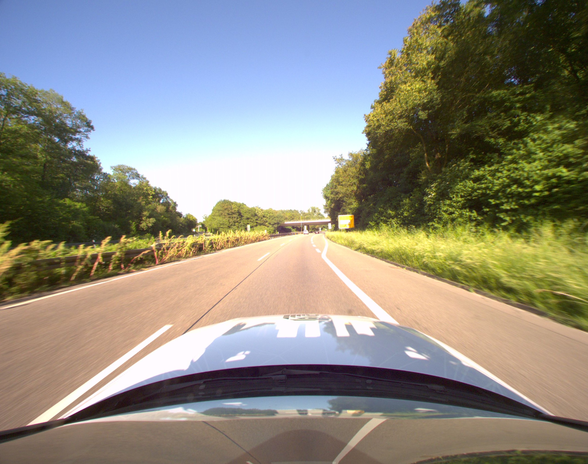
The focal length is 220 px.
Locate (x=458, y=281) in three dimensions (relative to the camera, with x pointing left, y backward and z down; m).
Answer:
(-4.54, -6.22, 1.43)

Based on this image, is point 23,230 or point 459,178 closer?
point 459,178

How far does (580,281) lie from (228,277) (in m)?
7.73

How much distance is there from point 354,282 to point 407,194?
16930 mm

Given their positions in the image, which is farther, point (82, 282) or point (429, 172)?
point (429, 172)

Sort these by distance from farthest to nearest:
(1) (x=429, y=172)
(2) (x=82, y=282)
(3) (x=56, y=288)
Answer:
1. (1) (x=429, y=172)
2. (2) (x=82, y=282)
3. (3) (x=56, y=288)

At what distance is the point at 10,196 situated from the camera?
22.2 metres

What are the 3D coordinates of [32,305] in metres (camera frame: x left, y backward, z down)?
(5.03, -4.17, 1.40)

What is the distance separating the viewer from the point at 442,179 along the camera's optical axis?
1365 cm

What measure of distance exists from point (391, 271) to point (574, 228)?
543cm

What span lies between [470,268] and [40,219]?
39.8 meters

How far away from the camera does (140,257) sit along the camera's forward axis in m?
10.1

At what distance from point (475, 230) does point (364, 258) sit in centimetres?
532

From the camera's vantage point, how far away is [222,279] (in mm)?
6561

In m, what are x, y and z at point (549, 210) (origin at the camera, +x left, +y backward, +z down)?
(-8.55, -7.49, -0.69)

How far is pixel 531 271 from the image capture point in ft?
14.5

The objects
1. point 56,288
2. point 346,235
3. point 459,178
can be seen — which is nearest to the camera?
point 56,288

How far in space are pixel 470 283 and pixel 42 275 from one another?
11.6 metres

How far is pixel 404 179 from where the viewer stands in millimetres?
22126

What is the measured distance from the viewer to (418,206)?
641 inches

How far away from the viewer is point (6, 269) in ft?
16.1

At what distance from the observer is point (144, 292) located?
5.08 metres

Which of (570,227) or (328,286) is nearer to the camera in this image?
(328,286)
